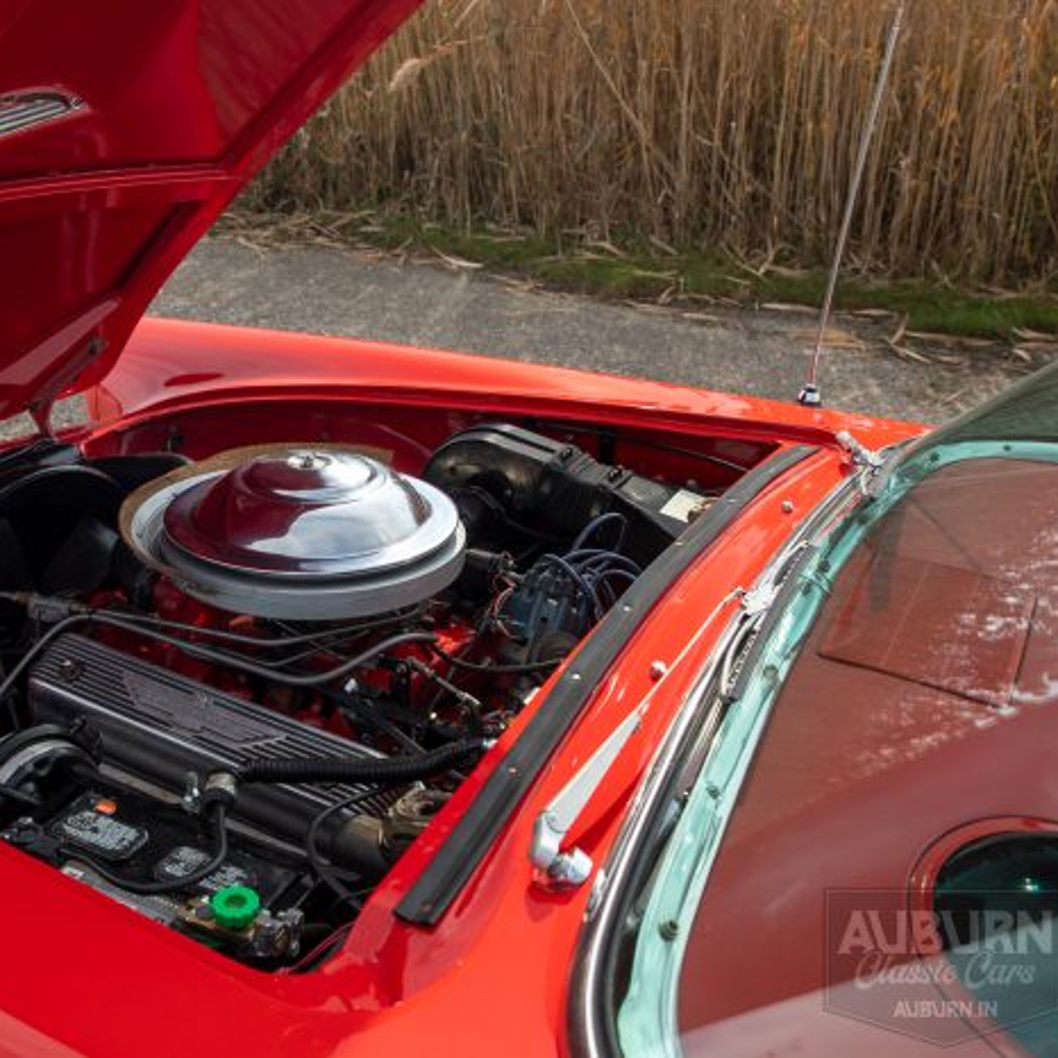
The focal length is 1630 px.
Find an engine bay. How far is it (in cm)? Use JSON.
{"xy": [207, 648], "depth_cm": 195.0}
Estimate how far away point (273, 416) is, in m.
2.606
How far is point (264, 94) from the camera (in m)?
2.085
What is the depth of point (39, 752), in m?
1.745
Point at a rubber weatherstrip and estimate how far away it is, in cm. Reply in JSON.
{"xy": [575, 700], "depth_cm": 157.4}
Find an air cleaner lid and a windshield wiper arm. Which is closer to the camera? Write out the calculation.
Air cleaner lid: at (300, 532), depth ≈ 187.4 cm
Windshield wiper arm: at (602, 759), depth ≈ 148.6 cm
Depths: 148.6 < 187.4
Closer: windshield wiper arm
